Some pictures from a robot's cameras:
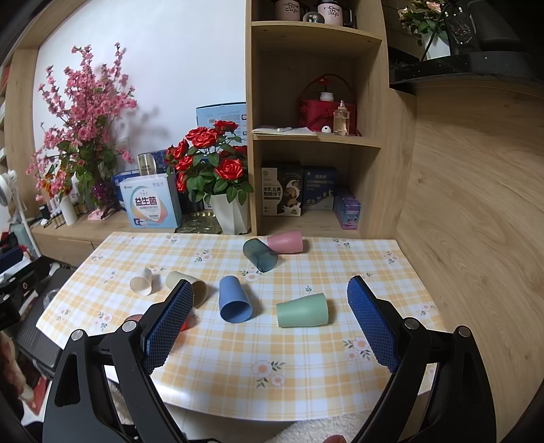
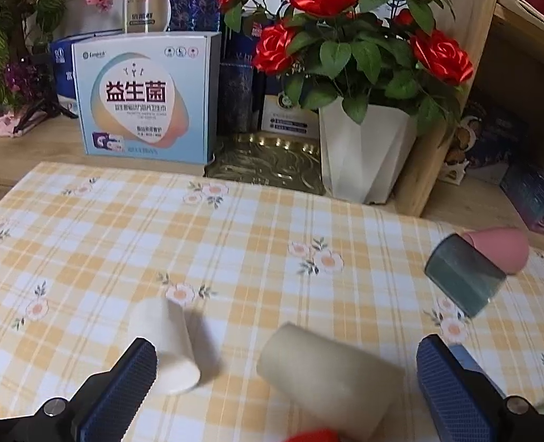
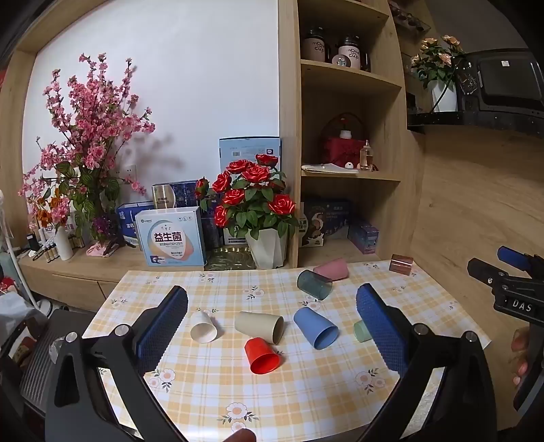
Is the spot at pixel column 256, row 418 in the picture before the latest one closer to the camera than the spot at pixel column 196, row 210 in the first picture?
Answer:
yes
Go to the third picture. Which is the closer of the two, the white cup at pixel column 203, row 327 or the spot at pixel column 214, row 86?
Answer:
white cup at pixel column 203, row 327
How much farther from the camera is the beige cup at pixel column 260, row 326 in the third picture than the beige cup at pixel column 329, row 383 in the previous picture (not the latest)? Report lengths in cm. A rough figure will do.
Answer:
23
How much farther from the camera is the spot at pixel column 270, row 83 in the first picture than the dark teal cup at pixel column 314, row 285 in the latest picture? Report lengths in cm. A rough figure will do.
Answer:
18
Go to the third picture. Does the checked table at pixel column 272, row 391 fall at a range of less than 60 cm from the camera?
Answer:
yes
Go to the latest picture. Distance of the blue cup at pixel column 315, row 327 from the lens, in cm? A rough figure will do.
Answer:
42
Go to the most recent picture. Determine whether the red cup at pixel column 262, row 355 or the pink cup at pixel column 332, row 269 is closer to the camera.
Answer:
red cup
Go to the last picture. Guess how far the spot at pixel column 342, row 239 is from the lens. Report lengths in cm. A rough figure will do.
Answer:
107
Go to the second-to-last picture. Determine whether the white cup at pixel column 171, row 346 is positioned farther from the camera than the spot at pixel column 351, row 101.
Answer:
no
